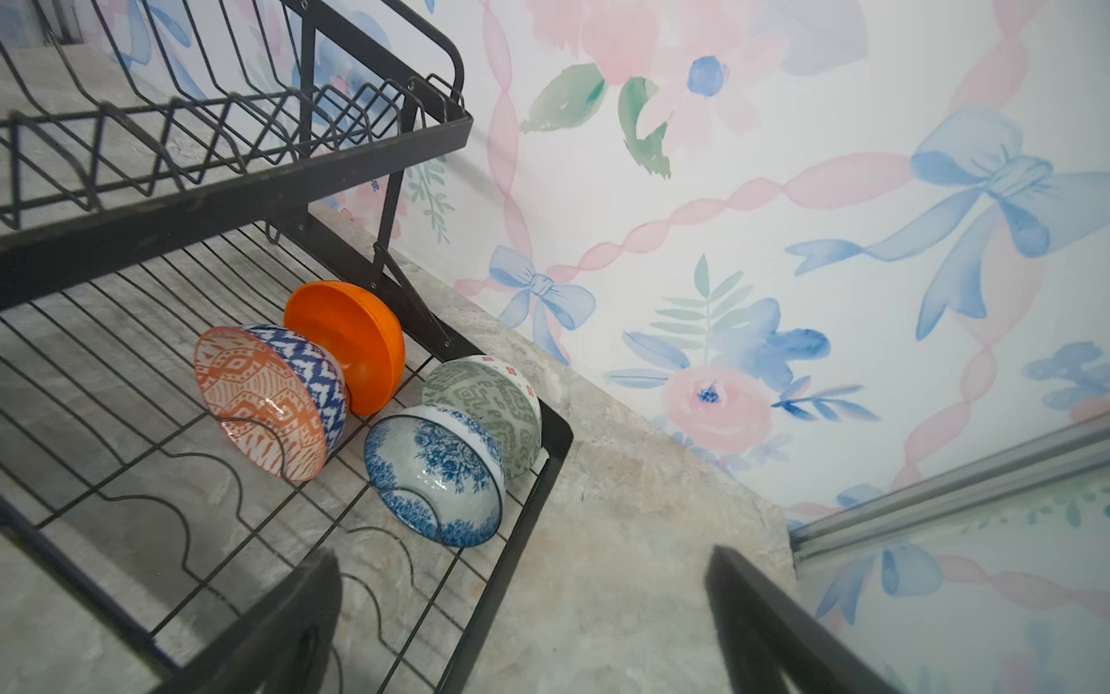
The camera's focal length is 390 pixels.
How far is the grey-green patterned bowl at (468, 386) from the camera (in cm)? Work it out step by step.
Real size ≈ 11.2 cm
Opposite edges: (439, 366), (538, 454)
Size in pixels = √((538 - 439)² + (454 - 366)²) = 132 px
Depth = focal length · real size / size in pixels = 390 · 11.2 / 132 = 33.1 cm
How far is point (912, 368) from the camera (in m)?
0.397
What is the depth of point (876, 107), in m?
0.304
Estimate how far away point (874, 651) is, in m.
0.439
